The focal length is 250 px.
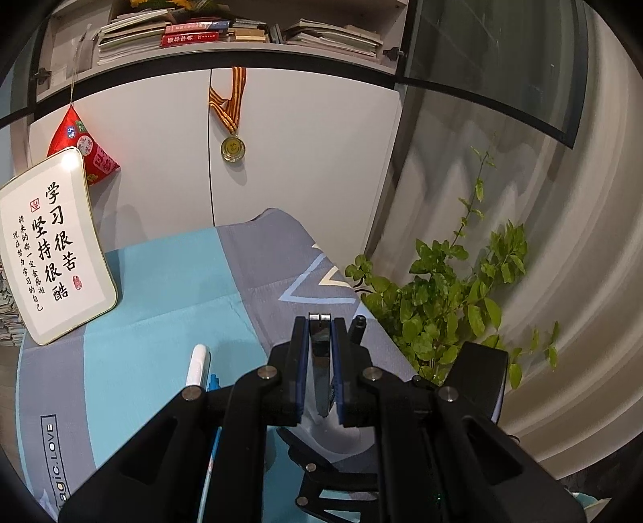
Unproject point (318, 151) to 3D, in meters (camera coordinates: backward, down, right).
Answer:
(-0.605, -0.295, -0.012)

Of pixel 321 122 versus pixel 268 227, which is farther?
pixel 321 122

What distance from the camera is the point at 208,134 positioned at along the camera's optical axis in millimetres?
459

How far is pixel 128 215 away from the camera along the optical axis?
1.537 feet

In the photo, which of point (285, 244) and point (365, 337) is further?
point (285, 244)

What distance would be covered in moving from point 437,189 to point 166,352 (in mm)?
781

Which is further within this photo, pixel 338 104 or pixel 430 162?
pixel 430 162

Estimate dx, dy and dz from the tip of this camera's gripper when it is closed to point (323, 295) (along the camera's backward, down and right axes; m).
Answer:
(-0.217, 0.012, 0.002)

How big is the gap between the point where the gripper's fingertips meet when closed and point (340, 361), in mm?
43

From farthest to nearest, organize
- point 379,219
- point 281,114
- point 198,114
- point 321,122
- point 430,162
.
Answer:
point 379,219
point 430,162
point 321,122
point 281,114
point 198,114

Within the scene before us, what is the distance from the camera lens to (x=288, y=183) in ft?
2.073

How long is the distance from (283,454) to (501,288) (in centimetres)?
59.8

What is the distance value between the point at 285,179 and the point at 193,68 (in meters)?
0.378

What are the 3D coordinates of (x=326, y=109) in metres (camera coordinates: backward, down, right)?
(-0.535, -0.385, 0.011)

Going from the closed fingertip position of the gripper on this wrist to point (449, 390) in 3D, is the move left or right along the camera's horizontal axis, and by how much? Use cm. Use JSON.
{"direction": "right", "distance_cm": 4.2}

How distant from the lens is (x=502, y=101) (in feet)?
1.141

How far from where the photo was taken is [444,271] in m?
0.482

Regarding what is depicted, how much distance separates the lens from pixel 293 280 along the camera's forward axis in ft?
1.183

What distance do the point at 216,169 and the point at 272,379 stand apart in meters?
0.570

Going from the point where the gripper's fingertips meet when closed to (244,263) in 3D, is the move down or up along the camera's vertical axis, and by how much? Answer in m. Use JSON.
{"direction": "up", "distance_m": 0.034}

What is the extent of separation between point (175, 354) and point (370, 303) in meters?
0.472

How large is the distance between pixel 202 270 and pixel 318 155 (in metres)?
0.438

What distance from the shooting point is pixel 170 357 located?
0.231 m

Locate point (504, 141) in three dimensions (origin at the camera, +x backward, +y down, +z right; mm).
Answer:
(-428, -300, 447)

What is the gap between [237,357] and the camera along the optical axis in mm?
253

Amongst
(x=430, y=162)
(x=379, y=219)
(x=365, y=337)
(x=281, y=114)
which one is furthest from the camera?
(x=379, y=219)

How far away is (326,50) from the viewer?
445 mm
